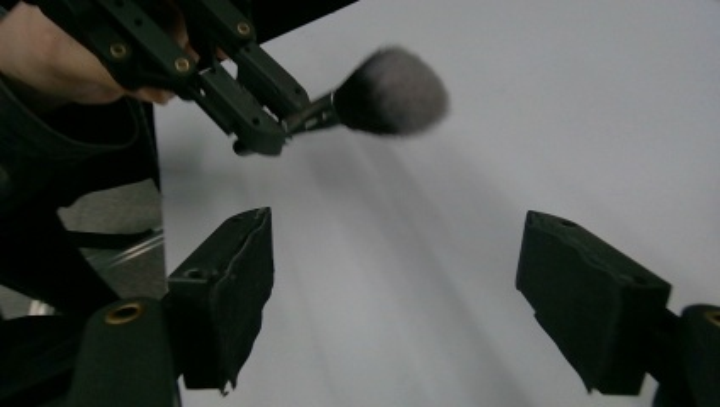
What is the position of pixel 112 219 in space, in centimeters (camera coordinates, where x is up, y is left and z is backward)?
(-6.0, 91.0, -135.4)

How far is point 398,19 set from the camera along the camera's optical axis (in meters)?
0.431

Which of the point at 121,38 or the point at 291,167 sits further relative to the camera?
the point at 291,167

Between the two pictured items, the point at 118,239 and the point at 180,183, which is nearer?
the point at 180,183

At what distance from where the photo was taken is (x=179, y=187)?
1.127 feet

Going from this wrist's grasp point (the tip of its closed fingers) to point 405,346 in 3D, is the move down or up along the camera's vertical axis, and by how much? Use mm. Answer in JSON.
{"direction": "down", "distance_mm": 72}

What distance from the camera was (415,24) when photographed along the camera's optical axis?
1.359 feet

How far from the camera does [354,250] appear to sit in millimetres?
250

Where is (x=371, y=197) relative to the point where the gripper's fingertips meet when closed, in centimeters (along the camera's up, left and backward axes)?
(1.1, 0.0, -16.3)

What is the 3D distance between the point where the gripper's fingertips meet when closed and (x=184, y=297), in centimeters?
6.4

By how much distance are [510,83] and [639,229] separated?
6.30 inches

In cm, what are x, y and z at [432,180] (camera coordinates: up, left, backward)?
(1.7, -5.3, -27.0)

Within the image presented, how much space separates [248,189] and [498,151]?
204 millimetres

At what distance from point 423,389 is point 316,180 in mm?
175

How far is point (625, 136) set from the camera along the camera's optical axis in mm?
250

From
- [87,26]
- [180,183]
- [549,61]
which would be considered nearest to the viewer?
[87,26]

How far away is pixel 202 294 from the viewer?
61 mm

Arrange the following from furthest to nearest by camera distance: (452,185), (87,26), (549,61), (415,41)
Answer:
(415,41) > (549,61) > (452,185) > (87,26)

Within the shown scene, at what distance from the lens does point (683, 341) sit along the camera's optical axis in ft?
0.201

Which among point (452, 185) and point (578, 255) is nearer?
point (578, 255)

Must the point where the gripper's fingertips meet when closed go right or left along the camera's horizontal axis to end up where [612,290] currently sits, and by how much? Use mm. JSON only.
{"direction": "right", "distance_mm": 39}

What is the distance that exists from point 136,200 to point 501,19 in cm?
141.7

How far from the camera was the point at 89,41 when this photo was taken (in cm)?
14.2

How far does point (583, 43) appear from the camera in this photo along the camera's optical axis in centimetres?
32.2

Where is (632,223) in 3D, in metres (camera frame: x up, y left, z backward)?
(-0.011, -0.157, -0.211)

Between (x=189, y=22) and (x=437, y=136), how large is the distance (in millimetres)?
190

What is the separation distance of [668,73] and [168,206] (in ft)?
1.371
